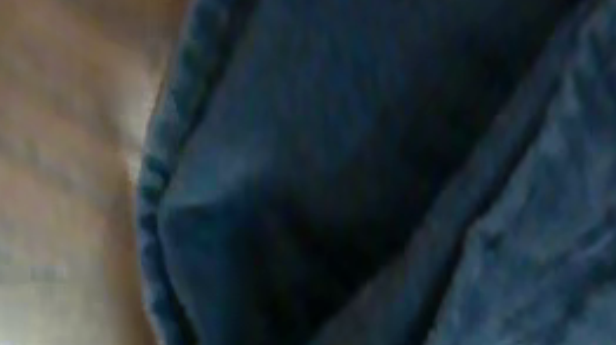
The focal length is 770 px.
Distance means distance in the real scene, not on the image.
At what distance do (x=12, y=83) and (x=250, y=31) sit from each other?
2.0 centimetres

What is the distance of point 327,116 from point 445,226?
0.017 meters

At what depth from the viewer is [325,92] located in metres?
0.074

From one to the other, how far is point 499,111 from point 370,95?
1.3 centimetres

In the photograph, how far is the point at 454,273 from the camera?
0.078m

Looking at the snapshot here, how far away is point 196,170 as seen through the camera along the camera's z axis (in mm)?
75

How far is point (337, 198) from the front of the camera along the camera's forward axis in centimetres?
7.9

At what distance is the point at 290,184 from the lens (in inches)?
3.04

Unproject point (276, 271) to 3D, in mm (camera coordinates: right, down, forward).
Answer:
(-3, 10, 80)

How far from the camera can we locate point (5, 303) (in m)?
0.078

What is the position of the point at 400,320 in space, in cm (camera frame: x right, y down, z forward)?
(1.0, 1.6, 8.0)

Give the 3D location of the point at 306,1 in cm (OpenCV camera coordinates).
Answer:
(0.0, -1.5, 7.0)

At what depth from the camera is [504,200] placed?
7.7 centimetres

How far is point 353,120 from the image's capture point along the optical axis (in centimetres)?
7.6

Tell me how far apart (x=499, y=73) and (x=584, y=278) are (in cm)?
2.7

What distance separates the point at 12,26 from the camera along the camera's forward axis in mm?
65
